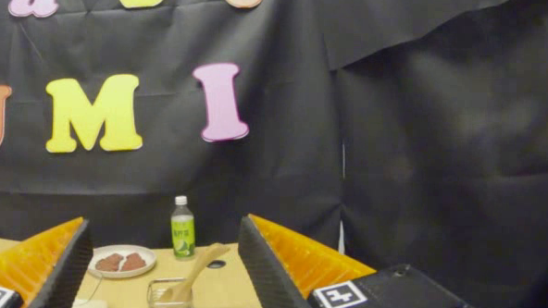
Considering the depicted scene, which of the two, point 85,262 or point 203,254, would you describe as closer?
point 85,262

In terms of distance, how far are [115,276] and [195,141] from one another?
573 millimetres

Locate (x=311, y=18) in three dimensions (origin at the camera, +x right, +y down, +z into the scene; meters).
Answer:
(0.189, -0.582, 1.072)

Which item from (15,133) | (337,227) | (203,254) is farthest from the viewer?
(337,227)

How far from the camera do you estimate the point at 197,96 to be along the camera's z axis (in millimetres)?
988

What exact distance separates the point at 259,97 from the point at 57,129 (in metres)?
0.741

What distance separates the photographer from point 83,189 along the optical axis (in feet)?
2.833

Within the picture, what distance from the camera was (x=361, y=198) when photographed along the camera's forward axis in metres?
1.049

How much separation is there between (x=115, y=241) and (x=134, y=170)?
12.30 inches

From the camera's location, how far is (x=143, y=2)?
2.967 ft

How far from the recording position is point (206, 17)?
3.212 ft

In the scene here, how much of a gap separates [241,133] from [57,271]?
95.1 cm

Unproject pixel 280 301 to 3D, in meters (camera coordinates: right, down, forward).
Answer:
(0.009, 0.065, 0.104)

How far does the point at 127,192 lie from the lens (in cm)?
92.0

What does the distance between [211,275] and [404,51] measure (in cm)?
85.1

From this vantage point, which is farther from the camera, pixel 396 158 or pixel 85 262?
pixel 396 158

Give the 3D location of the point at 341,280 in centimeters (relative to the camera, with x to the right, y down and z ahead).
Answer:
(3.1, 5.6, 10.6)

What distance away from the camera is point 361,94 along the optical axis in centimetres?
99.0

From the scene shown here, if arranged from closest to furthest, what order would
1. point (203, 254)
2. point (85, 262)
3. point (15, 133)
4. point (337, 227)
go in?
point (85, 262), point (203, 254), point (15, 133), point (337, 227)

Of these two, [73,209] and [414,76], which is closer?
[414,76]

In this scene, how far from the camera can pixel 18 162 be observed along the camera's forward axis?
759 mm

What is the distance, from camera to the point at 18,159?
0.759 m

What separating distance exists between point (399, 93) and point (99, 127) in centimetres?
99.9
